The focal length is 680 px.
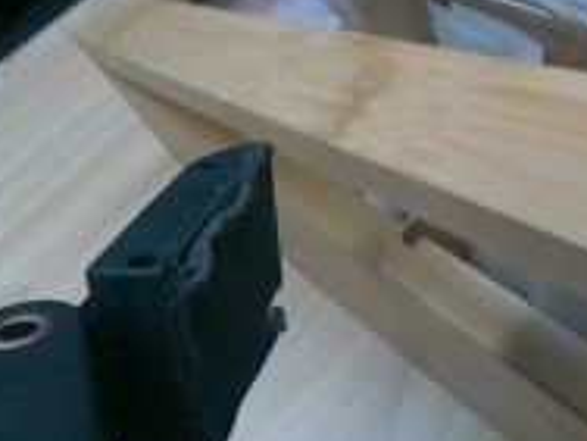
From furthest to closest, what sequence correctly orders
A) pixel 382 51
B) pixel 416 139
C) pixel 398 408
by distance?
pixel 398 408
pixel 382 51
pixel 416 139

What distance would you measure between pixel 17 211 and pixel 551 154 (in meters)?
0.310

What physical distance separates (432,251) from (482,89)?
0.051 meters

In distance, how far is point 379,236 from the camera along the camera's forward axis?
0.493 feet

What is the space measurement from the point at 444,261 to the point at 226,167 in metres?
0.057

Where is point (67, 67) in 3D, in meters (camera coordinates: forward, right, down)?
(0.415, -0.124, -0.087)

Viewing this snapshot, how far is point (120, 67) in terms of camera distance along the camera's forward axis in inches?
9.00

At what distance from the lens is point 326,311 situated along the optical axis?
0.780ft

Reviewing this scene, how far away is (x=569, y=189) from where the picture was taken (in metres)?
0.076

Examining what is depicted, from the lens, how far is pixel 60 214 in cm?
33.4

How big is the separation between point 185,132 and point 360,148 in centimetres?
13.4

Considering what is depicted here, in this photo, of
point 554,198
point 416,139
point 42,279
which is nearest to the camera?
point 554,198

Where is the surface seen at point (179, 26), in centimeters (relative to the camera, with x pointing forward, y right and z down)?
(21.1, -3.2, -5.7)

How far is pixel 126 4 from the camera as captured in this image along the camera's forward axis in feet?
0.815

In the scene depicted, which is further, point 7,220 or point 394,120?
point 7,220

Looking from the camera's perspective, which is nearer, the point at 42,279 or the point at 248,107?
the point at 248,107

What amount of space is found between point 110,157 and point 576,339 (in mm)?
270

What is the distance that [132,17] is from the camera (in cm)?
23.7

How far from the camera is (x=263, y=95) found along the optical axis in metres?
0.147

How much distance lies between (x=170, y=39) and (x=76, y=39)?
2.28 inches

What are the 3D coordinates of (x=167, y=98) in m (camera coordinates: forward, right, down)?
(0.216, -0.036, -0.037)

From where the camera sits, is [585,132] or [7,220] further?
[7,220]

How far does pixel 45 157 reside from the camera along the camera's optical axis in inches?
14.42
